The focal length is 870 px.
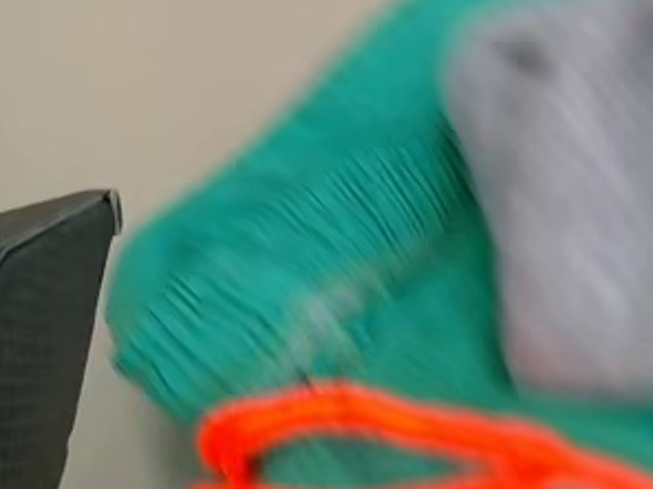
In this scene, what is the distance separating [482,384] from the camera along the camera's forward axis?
18.4cm

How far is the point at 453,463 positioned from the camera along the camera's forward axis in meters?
0.17

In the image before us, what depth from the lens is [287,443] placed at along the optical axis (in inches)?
6.96

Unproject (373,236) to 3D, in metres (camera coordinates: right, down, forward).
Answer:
(0.011, -0.002, 0.204)

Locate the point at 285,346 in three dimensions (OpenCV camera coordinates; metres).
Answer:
(-0.008, 0.021, 0.188)

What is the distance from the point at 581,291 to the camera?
0.565 ft

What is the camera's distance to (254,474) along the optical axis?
17.7cm

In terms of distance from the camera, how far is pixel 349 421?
0.575ft

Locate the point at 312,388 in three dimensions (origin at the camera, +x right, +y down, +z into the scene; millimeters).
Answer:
(-3, 29, 183)

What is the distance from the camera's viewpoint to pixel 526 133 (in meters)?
0.18

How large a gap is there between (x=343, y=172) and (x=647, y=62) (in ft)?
0.25

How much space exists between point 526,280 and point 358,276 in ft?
0.13

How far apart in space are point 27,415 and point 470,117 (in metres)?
0.14

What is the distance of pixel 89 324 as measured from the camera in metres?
0.10

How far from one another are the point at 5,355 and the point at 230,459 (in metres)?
0.11

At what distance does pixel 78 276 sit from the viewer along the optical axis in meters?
0.09
